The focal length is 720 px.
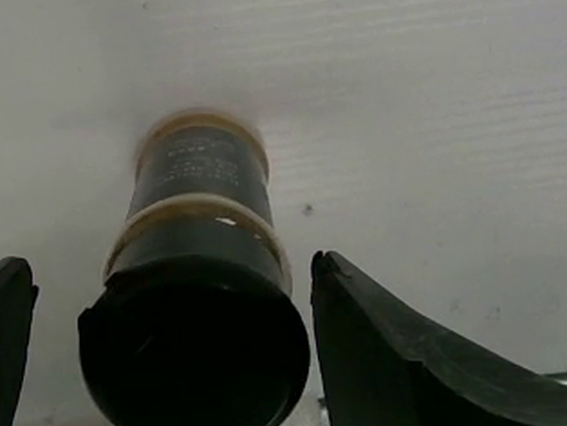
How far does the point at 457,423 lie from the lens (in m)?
0.070

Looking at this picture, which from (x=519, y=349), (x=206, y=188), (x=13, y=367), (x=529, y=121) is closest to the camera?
(x=13, y=367)

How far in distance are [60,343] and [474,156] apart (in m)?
0.148

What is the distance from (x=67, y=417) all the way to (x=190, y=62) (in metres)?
0.136

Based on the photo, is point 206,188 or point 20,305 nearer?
point 20,305

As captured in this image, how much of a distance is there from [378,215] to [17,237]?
115mm

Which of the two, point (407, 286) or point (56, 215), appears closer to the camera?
point (56, 215)

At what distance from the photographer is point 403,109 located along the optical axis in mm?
217

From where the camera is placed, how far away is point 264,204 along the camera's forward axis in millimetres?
168

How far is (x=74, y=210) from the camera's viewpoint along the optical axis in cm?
22.0

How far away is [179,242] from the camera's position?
0.413 feet

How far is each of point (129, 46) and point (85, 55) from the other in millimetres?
13

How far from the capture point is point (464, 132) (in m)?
0.222

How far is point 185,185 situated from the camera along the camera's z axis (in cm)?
15.7

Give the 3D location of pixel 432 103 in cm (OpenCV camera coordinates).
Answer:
(4.4, -3.3, 21.7)

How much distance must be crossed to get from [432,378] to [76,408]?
194 mm

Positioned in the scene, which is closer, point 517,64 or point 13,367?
point 13,367

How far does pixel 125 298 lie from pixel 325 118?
0.372ft

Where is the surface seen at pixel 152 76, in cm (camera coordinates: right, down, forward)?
(-3.8, -4.0, 20.5)

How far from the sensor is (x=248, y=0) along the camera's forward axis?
7.86 inches

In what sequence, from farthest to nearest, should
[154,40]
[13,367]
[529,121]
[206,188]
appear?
[529,121] → [154,40] → [206,188] → [13,367]

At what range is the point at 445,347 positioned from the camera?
0.097 metres

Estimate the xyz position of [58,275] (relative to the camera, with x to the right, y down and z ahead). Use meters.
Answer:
(-0.074, 0.020, 0.228)
